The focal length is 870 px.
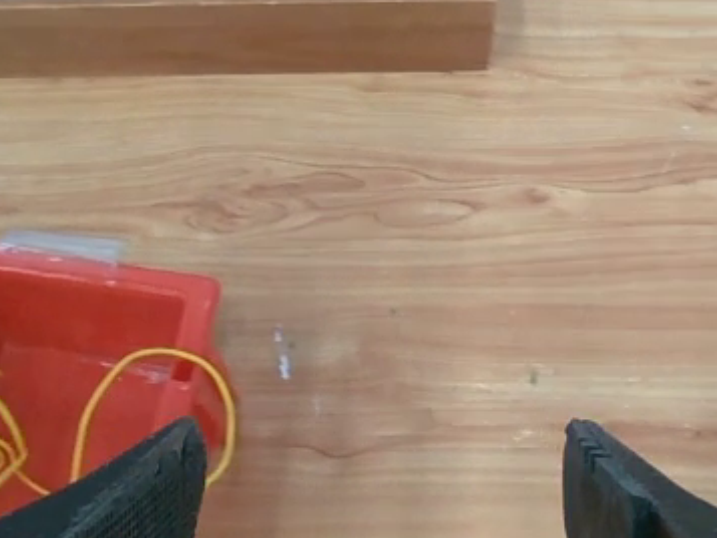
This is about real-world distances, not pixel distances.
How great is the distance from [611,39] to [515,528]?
251 mm

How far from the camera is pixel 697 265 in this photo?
37.6 centimetres

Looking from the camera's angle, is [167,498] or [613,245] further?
[613,245]

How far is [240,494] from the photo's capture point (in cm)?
34.5

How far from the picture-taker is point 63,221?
40.8 centimetres

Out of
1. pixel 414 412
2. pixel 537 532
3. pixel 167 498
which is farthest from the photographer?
pixel 414 412

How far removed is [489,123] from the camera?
0.42 metres

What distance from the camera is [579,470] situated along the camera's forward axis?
128 mm

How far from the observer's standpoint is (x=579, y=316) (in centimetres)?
37.0

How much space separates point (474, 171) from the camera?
0.41 meters

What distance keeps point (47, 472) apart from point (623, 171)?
0.28m

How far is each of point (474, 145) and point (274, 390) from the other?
15.0 centimetres

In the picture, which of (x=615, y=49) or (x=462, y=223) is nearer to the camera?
(x=462, y=223)

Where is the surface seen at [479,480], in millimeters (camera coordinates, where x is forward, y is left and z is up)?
(341, -49, -85)

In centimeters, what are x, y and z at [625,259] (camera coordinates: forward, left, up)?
(38.0, -12.0, 0.4)

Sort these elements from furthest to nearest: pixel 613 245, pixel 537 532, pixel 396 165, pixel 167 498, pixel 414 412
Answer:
pixel 396 165
pixel 613 245
pixel 414 412
pixel 537 532
pixel 167 498

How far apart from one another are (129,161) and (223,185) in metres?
0.05

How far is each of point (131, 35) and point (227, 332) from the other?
0.15 meters

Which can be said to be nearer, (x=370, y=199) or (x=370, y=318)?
(x=370, y=318)

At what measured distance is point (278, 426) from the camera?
357 millimetres

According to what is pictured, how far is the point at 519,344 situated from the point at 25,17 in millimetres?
266

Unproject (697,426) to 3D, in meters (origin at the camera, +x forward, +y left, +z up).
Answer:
(0.344, -0.141, -0.065)

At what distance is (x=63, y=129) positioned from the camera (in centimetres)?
43.1
